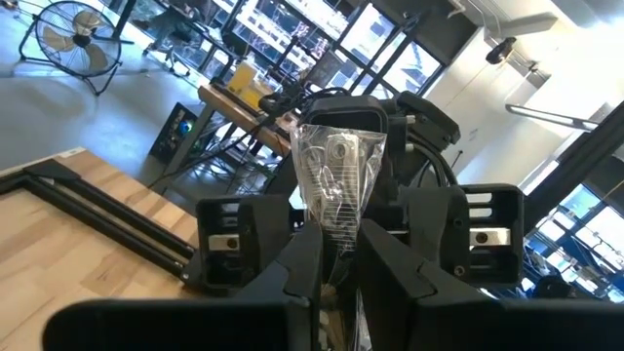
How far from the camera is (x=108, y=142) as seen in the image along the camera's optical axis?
223.8cm

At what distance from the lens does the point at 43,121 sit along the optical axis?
2.009 metres

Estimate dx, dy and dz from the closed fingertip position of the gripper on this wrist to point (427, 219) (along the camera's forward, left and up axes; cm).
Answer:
(4.4, -4.5, -0.1)

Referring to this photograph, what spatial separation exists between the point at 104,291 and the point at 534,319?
57.6cm

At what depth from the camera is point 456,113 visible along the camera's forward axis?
14.344 ft

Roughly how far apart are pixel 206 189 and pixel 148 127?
1000 millimetres

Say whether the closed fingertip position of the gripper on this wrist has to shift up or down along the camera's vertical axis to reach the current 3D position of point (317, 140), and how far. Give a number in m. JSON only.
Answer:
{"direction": "up", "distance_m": 0.032}

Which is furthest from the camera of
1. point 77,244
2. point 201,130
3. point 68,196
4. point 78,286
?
point 201,130

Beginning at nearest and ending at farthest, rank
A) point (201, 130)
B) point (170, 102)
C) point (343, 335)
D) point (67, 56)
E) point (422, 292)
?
1. point (422, 292)
2. point (343, 335)
3. point (201, 130)
4. point (67, 56)
5. point (170, 102)

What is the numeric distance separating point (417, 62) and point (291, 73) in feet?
6.646

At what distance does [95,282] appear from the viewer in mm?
474

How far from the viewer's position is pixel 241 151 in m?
2.897

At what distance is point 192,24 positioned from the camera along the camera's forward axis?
146.05 inches

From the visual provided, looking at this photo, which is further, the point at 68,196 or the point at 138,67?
the point at 138,67

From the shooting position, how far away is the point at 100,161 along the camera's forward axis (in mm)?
703

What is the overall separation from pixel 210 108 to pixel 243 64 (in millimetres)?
390

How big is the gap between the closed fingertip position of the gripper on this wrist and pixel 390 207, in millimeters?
79

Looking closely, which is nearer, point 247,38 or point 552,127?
point 247,38

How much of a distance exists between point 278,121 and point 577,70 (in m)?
3.830

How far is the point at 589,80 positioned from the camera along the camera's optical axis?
3601mm

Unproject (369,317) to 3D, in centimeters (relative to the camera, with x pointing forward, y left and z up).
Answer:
(8.7, -1.5, -3.8)

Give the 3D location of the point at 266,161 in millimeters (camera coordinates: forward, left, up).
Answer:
(3048, 456, 165)

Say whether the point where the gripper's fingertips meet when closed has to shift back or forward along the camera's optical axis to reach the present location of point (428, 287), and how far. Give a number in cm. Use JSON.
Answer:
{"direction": "back", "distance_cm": 4.8}

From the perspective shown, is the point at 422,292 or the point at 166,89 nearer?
the point at 422,292

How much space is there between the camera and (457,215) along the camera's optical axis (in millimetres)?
163

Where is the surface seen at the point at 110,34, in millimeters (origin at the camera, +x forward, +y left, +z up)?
(2931, 1908, 1351)

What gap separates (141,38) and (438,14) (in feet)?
12.918
